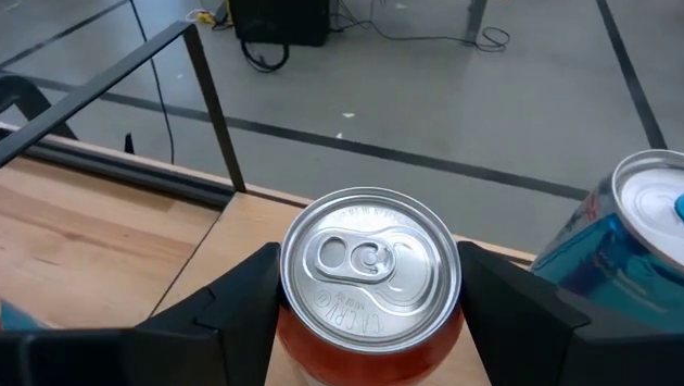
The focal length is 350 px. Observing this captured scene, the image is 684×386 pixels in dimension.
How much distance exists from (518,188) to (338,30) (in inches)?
65.63

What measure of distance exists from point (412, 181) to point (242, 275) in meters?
1.44

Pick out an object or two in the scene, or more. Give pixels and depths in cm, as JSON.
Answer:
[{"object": "red can", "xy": [369, 291], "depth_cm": 9.9}]

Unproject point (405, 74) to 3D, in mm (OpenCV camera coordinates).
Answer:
(374, -698, 2066)

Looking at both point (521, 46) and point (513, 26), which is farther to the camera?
point (513, 26)

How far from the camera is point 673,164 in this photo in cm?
11.7

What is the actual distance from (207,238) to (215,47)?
238.6 cm

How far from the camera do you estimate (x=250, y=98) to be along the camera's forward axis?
1.91 m

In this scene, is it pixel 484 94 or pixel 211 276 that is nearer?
pixel 211 276

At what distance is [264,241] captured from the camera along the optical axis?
25.6 cm

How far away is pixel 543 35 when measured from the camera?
240.2 centimetres

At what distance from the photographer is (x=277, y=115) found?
180.5 centimetres

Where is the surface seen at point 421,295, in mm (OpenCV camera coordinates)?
(22, 29, 98)

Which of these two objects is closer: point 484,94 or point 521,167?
point 521,167

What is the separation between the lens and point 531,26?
8.161 ft

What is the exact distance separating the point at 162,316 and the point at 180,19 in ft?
10.09

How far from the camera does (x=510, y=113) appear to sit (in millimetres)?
1803

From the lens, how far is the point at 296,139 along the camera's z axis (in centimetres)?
167.1
